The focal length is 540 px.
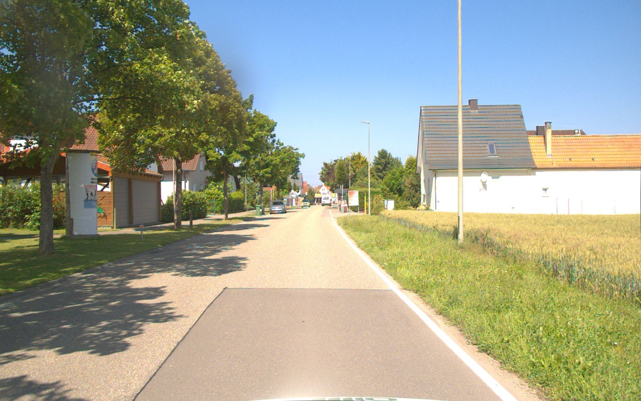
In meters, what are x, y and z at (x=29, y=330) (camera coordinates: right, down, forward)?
(-3.52, 1.51, 6.42)

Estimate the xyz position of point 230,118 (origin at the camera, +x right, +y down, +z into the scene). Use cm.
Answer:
(-462, -364, 2628)

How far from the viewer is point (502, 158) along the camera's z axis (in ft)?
158

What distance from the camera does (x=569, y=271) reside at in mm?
10038

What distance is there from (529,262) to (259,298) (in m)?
6.20

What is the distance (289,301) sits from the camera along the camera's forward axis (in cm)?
802

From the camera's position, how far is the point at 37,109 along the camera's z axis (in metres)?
12.1

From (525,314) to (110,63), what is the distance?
13.3 metres

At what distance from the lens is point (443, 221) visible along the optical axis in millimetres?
22059

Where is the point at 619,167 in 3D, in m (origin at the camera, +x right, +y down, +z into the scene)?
(25.80, -2.49, 47.42)

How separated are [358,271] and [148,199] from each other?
2643 cm

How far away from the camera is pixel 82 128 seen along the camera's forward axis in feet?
40.7

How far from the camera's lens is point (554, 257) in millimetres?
10497

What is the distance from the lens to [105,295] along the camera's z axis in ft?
28.9

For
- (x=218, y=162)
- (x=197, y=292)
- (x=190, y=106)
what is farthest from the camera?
(x=218, y=162)

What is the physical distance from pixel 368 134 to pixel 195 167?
1986 centimetres

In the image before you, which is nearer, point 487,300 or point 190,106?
point 487,300

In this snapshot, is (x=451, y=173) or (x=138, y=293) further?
(x=451, y=173)

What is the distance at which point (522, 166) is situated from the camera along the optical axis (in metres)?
47.4

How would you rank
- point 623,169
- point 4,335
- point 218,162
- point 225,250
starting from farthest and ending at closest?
point 623,169 → point 218,162 → point 225,250 → point 4,335

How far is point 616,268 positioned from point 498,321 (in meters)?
3.39

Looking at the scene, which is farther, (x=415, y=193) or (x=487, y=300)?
(x=415, y=193)

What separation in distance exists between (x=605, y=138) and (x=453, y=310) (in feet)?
161
